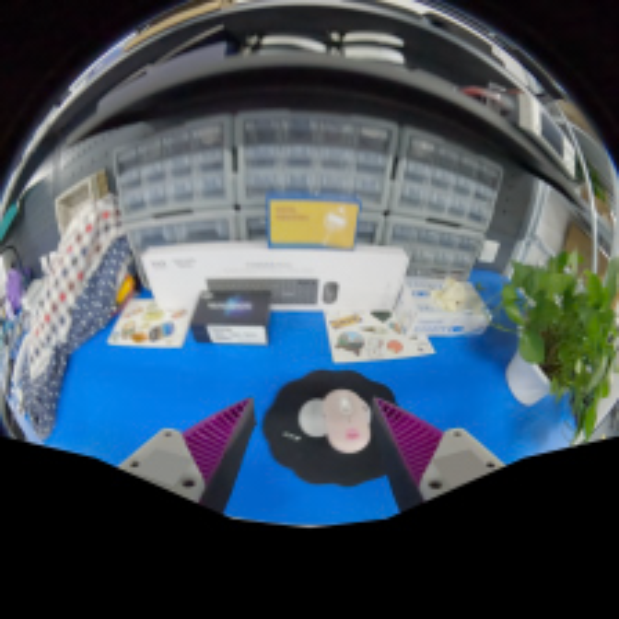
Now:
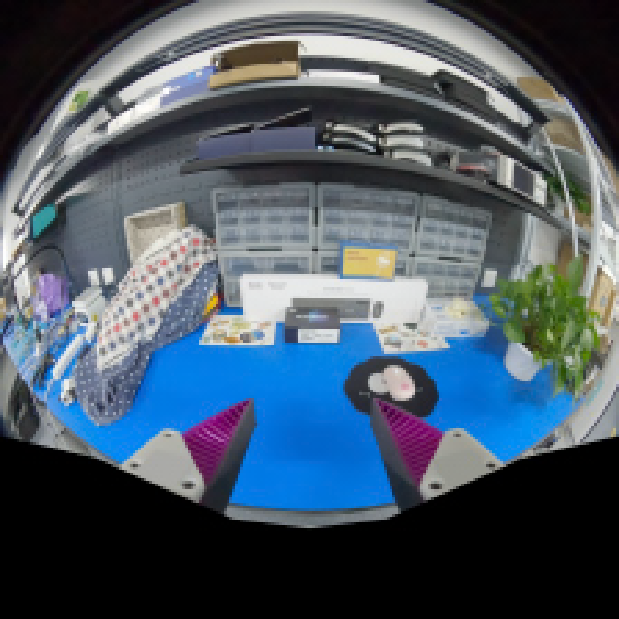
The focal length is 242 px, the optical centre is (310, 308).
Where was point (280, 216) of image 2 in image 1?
[188, 167]
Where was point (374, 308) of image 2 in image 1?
[324, 290]
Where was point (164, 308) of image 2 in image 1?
[72, 302]
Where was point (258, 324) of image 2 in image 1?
[171, 314]
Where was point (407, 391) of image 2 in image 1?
[356, 440]
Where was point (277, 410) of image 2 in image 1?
hidden
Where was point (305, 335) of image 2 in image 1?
[219, 334]
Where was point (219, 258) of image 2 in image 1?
[127, 231]
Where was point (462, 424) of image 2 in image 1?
hidden
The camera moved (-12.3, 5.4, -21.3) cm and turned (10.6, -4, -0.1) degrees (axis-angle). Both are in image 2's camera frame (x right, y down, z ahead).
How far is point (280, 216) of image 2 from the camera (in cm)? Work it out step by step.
Same point in image 1: (188, 167)
Lens distortion: too large to triangulate
Depth ≈ 62.7 cm
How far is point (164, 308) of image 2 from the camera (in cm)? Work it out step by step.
Same point in image 1: (72, 302)
Lens distortion: too large to triangulate
Depth ≈ 57.9 cm
